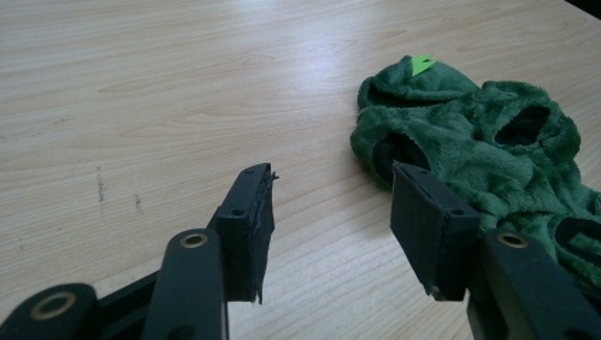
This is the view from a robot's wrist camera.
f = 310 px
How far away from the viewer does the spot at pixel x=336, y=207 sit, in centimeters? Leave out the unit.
21.5
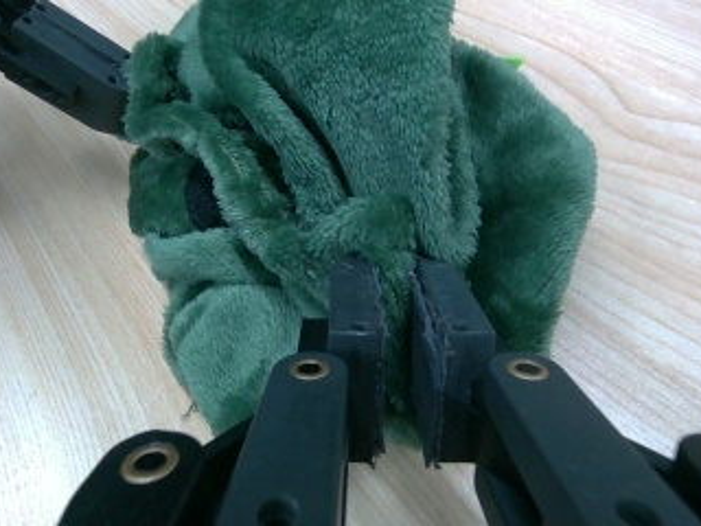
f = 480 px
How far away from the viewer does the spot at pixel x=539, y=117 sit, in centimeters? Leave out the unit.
12.3
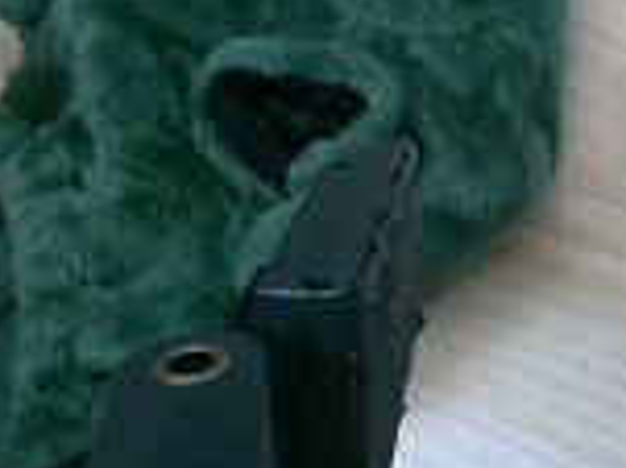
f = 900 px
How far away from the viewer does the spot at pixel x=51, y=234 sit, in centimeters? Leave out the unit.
21.1
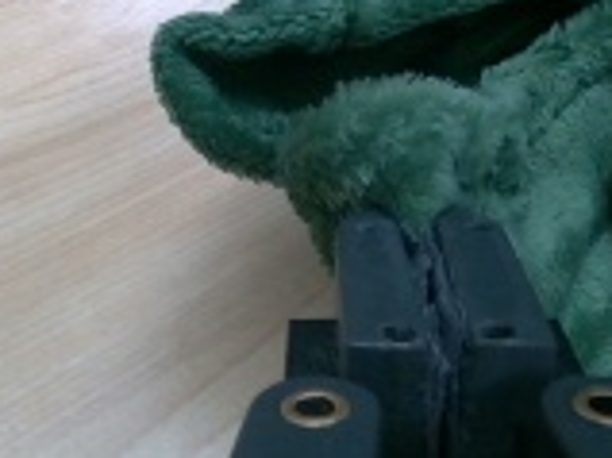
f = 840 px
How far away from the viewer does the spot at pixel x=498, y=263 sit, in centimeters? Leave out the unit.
8.9
